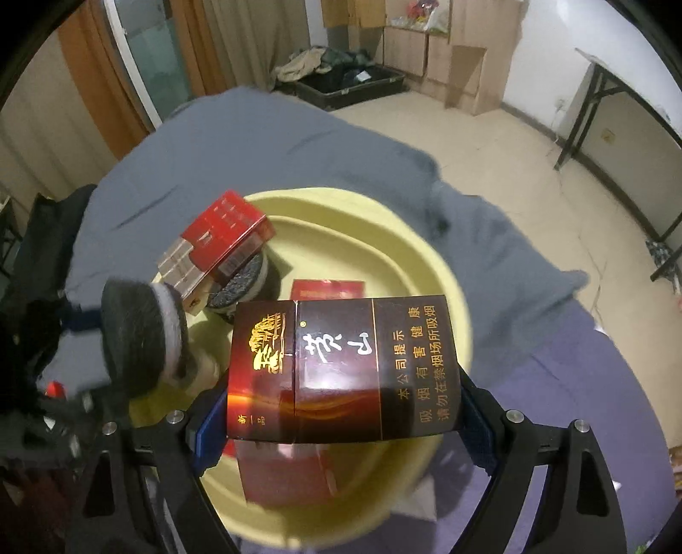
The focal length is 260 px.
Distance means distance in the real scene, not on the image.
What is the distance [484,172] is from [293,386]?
1265mm

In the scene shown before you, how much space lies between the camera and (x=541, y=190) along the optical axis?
0.92 metres

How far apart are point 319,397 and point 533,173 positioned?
1.46 m

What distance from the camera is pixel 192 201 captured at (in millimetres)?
381

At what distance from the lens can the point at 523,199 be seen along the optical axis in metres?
0.90

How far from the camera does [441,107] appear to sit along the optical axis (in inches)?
53.57

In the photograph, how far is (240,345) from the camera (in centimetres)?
9.6

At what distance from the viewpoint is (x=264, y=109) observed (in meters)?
0.48

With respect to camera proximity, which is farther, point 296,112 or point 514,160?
point 514,160

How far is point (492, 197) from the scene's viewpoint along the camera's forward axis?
3.023ft

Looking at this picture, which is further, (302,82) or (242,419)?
(302,82)

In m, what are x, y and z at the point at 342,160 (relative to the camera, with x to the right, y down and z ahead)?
(0.002, -0.200, 0.379)

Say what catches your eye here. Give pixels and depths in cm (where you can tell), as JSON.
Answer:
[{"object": "basin", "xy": [409, 239]}, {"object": "dark bin", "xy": [351, 90], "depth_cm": 132.8}, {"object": "tiled floor", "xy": [490, 141], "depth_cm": 112.7}, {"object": "dark brown cigarette box", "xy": [341, 367], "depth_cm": 9.1}]

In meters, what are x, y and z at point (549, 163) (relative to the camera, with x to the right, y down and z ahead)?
(1.162, -0.701, 1.007)

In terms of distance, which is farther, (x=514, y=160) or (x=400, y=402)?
(x=514, y=160)

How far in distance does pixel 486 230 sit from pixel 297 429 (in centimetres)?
30.0

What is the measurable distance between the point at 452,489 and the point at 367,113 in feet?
5.68

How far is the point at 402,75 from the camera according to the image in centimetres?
137.6
